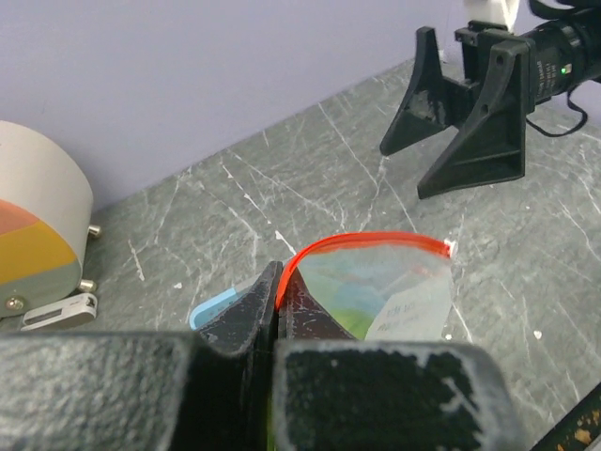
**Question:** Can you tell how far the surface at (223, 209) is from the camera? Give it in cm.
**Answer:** roughly 66.9 cm

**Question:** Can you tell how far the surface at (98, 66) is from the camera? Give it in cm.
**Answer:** roughly 56.7 cm

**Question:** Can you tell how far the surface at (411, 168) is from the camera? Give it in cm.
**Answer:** roughly 66.9 cm

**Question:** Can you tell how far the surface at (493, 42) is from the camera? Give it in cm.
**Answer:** roughly 26.5 cm

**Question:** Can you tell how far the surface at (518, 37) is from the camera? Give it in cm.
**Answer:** roughly 24.6 cm

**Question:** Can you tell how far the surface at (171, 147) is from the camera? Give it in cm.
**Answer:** roughly 72.3 cm

